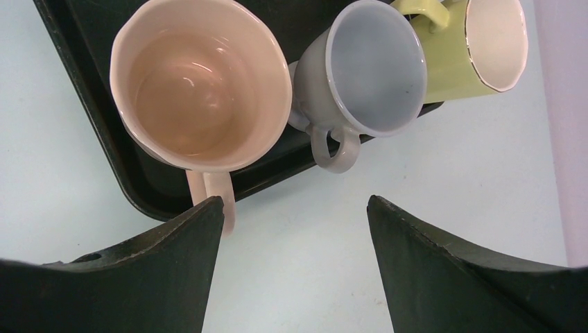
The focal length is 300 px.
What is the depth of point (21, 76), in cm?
17.9
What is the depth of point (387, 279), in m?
0.120
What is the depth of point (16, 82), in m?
0.178
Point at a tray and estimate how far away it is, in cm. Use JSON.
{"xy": [84, 22], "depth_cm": 19.2}
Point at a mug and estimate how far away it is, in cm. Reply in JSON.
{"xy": [201, 86], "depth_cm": 22.5}
